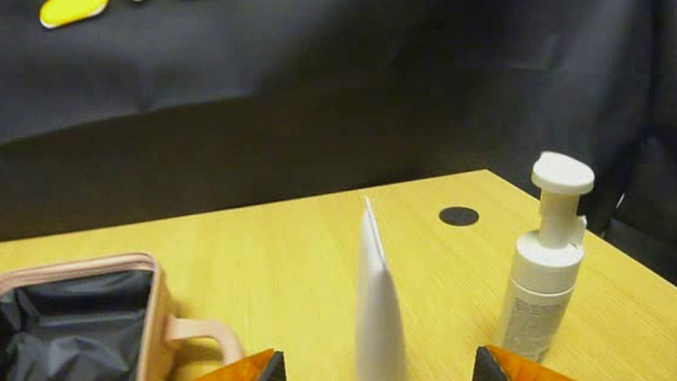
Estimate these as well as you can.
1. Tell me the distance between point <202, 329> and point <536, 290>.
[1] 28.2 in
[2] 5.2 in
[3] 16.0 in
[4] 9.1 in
[4]
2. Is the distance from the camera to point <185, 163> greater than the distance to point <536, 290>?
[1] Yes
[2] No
[1]
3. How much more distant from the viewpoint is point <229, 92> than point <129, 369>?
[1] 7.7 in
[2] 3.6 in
[1]
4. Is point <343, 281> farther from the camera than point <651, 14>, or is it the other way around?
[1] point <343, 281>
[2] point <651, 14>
[2]
